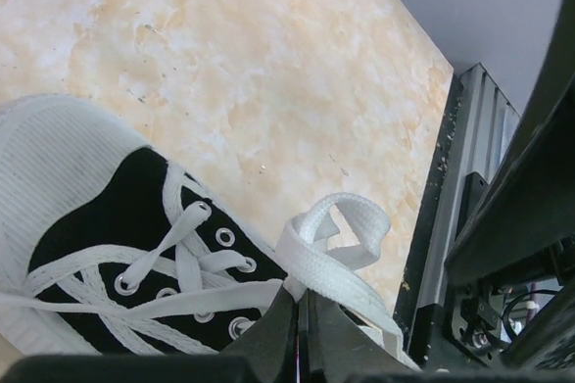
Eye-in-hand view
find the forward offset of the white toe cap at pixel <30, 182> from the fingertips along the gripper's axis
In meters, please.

about 0.027 meters

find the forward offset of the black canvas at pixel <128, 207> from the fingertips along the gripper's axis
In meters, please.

about 0.033 meters

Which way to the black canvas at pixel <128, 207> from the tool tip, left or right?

left

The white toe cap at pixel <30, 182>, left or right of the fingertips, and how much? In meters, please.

left by 0.097 meters

